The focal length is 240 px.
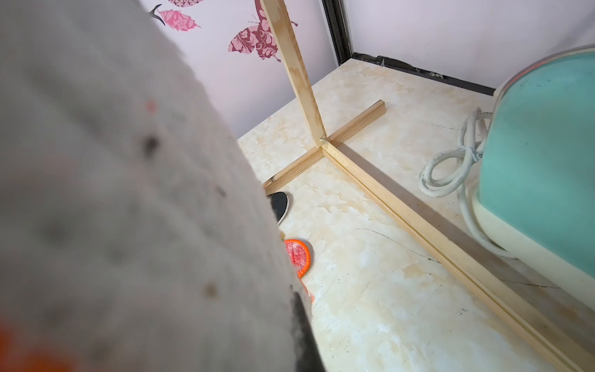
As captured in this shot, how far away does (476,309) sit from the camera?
0.814 feet

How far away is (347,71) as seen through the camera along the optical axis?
602mm

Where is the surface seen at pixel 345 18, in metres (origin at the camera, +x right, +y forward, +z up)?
(0.125, 0.625, 0.412)

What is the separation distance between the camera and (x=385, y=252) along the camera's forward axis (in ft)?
1.010

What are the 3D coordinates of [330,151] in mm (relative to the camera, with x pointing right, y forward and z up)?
(53, 408, 55)

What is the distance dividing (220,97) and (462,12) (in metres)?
0.514

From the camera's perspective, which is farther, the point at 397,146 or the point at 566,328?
the point at 397,146

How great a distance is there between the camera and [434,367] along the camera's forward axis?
0.235 m

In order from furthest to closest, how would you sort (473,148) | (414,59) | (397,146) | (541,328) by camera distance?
(414,59) → (397,146) → (473,148) → (541,328)

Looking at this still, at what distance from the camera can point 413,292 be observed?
0.273 m

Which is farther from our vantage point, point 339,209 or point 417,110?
point 417,110

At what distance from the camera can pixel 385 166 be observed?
38.5cm

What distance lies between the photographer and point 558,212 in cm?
19.8

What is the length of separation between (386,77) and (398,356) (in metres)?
0.470

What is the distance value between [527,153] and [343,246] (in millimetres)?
203

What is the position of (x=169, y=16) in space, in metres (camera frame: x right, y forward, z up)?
(-0.272, 0.473, 0.336)

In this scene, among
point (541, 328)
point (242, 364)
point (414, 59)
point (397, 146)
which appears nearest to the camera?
point (242, 364)

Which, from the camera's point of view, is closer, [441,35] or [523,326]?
[523,326]

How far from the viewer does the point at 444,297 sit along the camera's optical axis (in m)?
0.262

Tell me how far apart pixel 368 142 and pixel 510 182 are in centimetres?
22.9

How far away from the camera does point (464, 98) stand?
1.340 feet

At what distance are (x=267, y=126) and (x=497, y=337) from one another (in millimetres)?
507

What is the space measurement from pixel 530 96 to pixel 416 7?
1.276 ft
